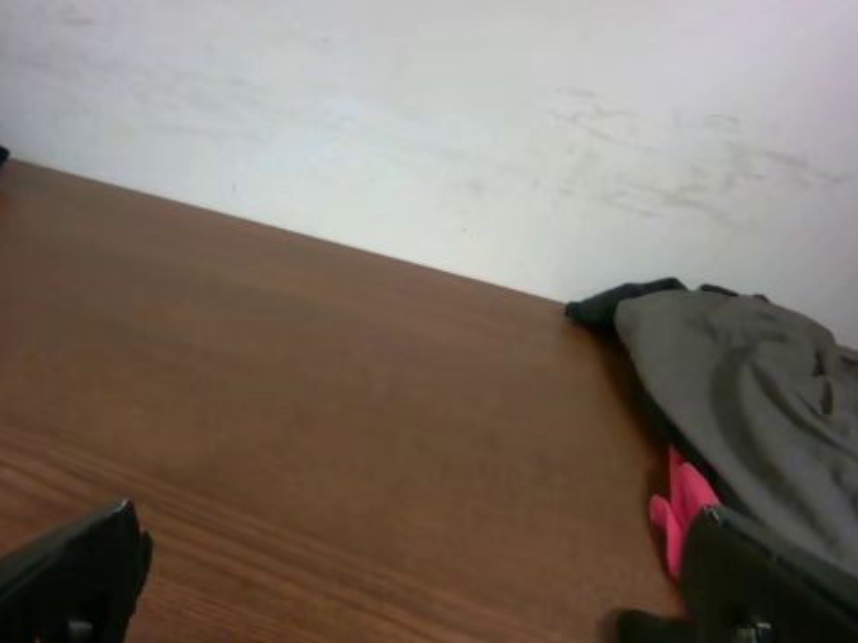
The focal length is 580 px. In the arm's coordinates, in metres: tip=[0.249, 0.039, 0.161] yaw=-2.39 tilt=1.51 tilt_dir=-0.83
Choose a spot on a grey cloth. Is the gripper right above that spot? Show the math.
Grey cloth: at (841, 438)
Going straight down, the gripper lands: below the picture
Gap right in the picture: about 0.310 m
Gap up in the picture: about 0.238 m
Picture right, in the arm's axes = (cos(yaw), sin(yaw)) = (cos(-2.39), sin(-2.39)) = (-0.731, -0.683)
Picture up, in the arm's axes = (-sin(yaw), cos(yaw)) = (0.683, -0.731)
Move = gap right * picture right + gap up * picture up = 0.310 * (-0.731, -0.683) + 0.238 * (0.683, -0.731) = (-0.064, -0.386) m
Goal = tip + move = (0.249, 0.039) + (-0.064, -0.386) = (0.185, -0.347) m
Distance to move = sqrt((-0.064)^2 + (-0.386)^2) = 0.391 m
Lined up (within 0.02 m)? 0.391 >= 0.02, so no
